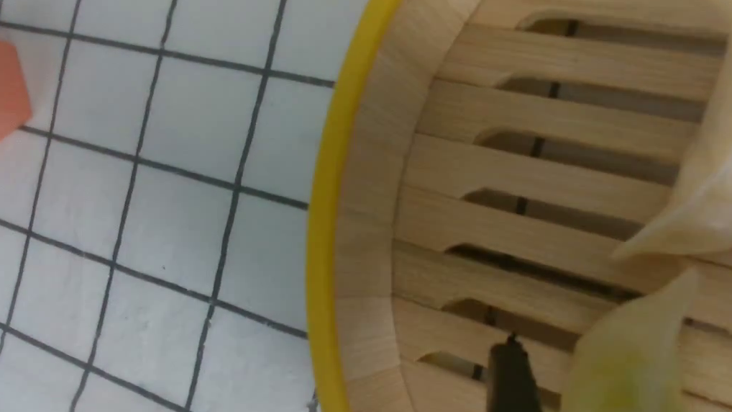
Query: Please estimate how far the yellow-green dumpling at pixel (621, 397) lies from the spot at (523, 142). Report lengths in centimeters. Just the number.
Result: 6.3
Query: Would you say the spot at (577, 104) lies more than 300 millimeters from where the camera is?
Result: No.
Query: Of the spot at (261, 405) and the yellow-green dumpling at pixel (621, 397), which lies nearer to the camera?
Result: yellow-green dumpling at pixel (621, 397)
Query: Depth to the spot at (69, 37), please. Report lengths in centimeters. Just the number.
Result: 26.9
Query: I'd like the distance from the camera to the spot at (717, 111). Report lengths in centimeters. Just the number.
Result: 12.3
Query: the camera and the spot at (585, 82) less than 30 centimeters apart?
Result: Yes.
